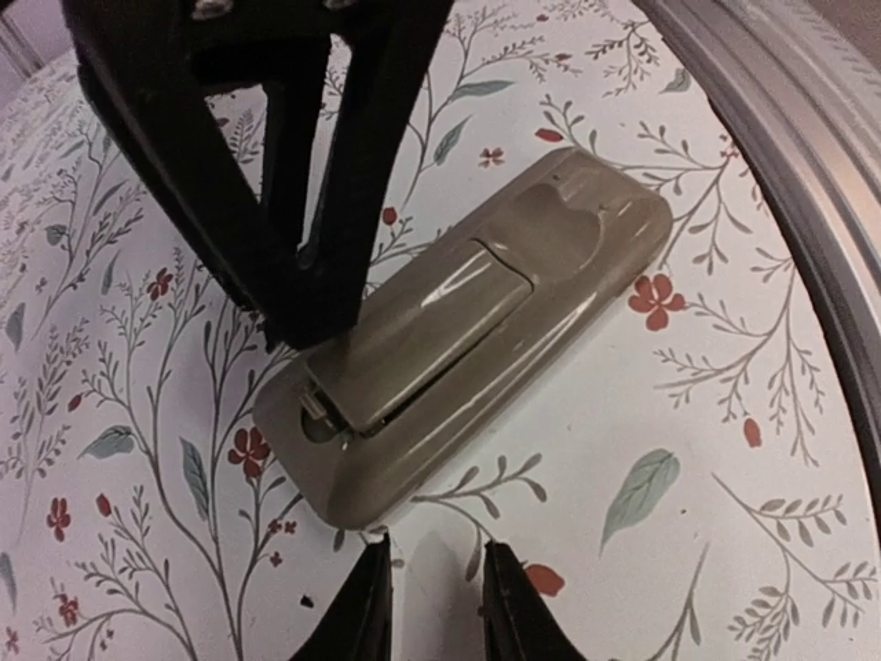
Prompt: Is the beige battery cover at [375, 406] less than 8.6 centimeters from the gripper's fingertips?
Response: Yes.

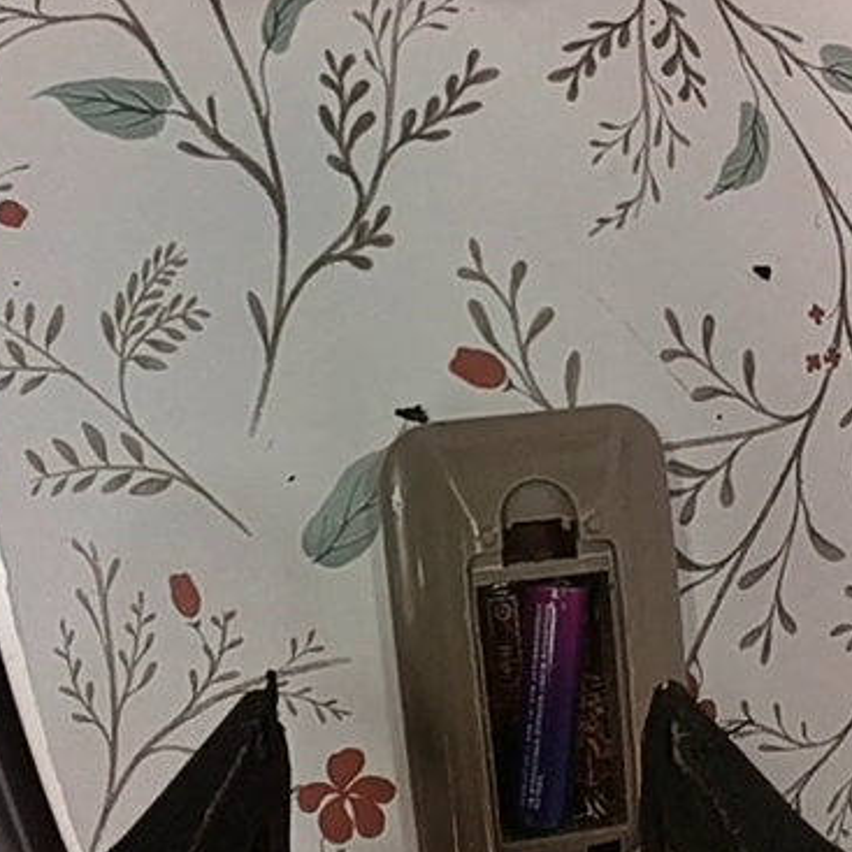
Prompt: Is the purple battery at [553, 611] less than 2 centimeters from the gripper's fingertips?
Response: No.

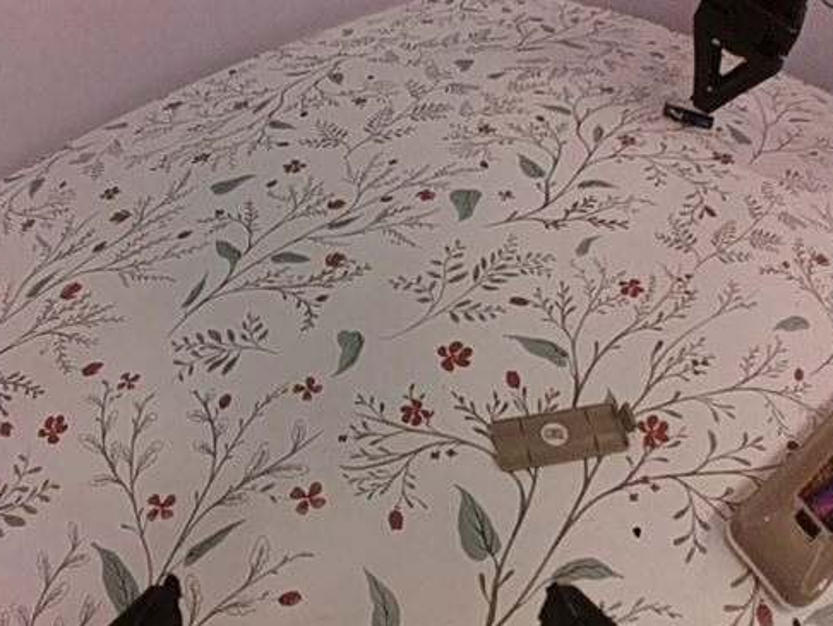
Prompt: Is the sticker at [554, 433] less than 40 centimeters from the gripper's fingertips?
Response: Yes.

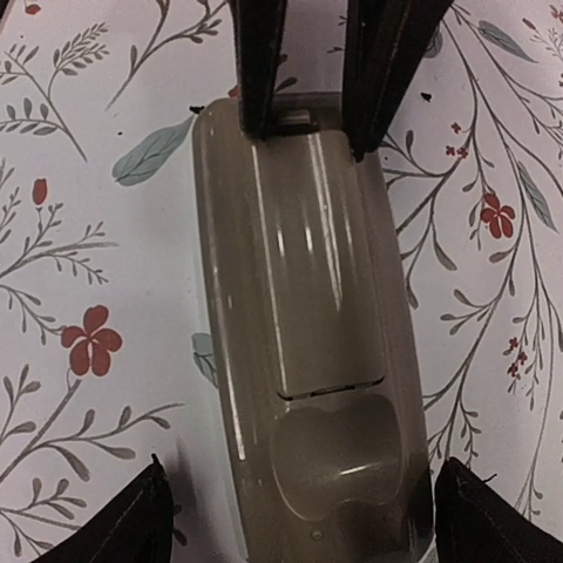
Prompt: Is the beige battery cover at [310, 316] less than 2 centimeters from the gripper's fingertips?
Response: No.

